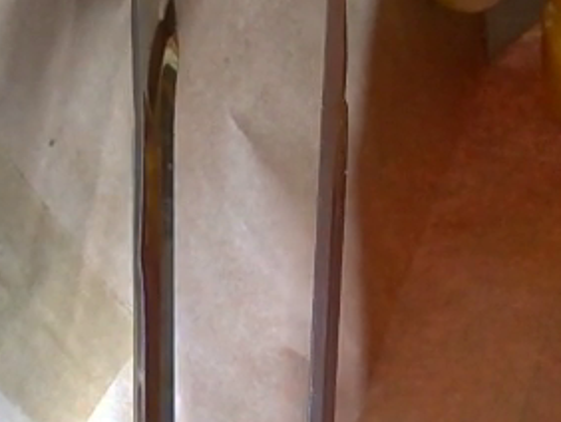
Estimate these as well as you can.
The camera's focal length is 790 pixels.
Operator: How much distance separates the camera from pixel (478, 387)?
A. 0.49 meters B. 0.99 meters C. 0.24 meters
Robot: C. 0.24 meters
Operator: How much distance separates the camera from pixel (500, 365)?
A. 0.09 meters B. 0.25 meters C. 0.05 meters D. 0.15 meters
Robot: B. 0.25 meters
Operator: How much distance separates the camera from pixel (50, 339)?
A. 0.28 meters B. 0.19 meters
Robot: B. 0.19 meters
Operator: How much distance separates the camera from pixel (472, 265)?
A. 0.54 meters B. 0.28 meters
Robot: B. 0.28 meters
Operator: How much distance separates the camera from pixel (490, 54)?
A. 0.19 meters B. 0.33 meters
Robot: B. 0.33 meters
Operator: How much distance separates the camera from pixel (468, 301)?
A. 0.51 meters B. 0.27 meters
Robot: B. 0.27 meters
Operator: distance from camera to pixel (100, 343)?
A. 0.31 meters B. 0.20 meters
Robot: B. 0.20 meters
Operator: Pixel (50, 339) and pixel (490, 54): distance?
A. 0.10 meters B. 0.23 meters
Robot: B. 0.23 meters
